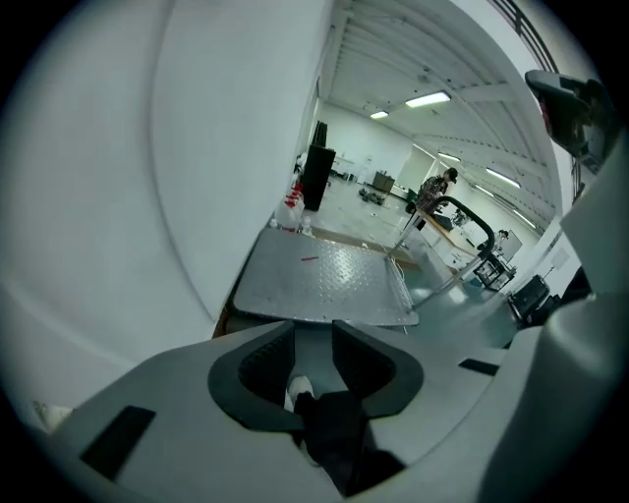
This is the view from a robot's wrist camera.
(1) Where in the image do you see the large white curved wall, and how far from the camera (in cm)? It may not be in the frame, in which case answer absent.
Solution: <198, 156>, 24.7 centimetres
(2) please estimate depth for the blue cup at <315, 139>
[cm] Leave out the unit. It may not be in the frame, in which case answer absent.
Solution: absent
